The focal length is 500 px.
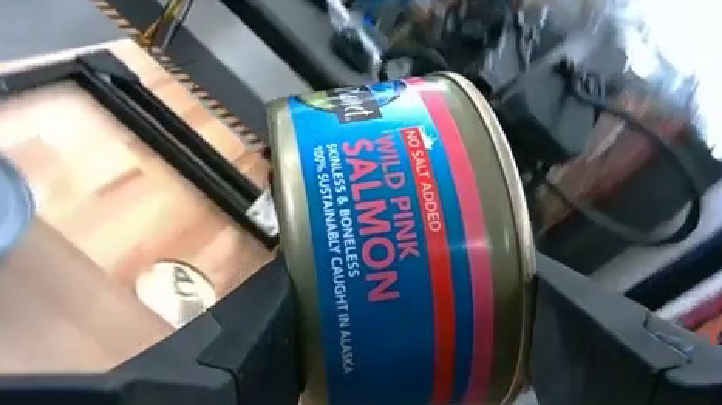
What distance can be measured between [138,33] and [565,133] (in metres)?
2.59

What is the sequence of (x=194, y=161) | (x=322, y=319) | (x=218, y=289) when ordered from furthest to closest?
(x=194, y=161) > (x=218, y=289) > (x=322, y=319)

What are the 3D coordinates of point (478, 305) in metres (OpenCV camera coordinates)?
(0.021, 0.018, 0.090)

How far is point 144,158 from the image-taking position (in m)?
0.64

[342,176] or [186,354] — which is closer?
[186,354]

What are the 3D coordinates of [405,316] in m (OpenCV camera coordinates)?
(0.008, 0.020, 0.089)

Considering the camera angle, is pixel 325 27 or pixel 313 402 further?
pixel 325 27

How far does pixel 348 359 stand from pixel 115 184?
22.24 inches

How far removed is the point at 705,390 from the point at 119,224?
57.7 cm

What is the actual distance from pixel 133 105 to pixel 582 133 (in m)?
0.58

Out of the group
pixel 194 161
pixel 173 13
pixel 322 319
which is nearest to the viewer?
pixel 322 319

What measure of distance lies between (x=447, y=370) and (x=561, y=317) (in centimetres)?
2.3

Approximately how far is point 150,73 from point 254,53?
94.59 inches

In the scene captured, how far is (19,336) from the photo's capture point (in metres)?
0.26

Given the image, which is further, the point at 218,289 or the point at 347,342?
the point at 218,289

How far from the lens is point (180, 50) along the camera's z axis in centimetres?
258.3

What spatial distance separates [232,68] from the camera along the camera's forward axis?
9.355 feet

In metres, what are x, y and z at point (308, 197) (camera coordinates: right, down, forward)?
(-0.009, -0.001, 0.088)

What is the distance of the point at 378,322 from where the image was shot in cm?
8.8

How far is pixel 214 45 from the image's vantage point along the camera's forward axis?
115.33 inches

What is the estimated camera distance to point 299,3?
3.506ft

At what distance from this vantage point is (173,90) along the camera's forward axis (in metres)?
0.78

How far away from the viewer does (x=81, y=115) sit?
61.0 centimetres
